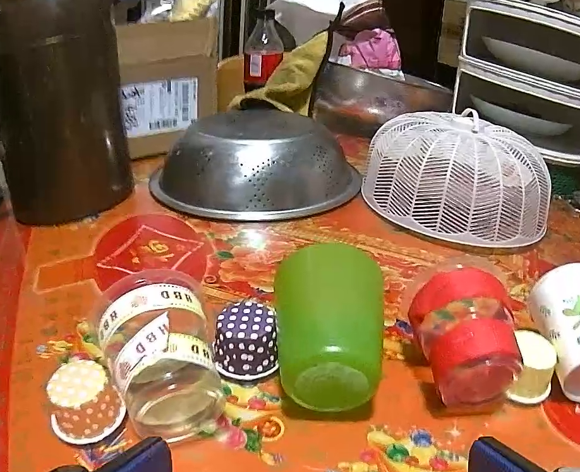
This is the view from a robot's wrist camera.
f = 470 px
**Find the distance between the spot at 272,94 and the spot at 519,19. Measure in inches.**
Approximately 14.3 inches

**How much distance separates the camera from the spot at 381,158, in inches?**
Approximately 19.7 inches

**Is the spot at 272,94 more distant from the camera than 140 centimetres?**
No

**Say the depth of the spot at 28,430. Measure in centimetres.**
Approximately 24.4 centimetres

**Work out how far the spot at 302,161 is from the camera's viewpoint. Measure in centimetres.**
Approximately 50.7 centimetres

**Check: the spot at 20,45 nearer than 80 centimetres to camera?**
Yes

